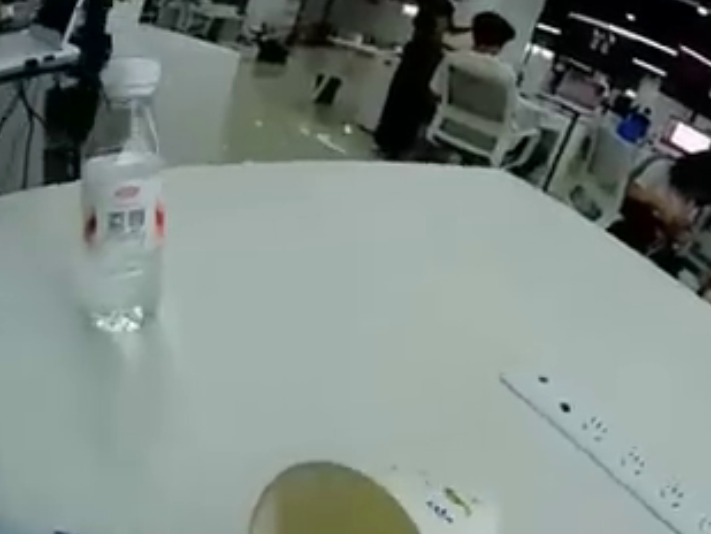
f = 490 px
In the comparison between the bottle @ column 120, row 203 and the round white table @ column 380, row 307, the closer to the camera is the bottle.
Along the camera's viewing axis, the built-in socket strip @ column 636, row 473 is thirty centimetres out.
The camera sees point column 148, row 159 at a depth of twenty-seven centimetres.
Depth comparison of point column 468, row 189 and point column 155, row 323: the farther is point column 468, row 189.
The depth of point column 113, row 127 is twenty-six centimetres.
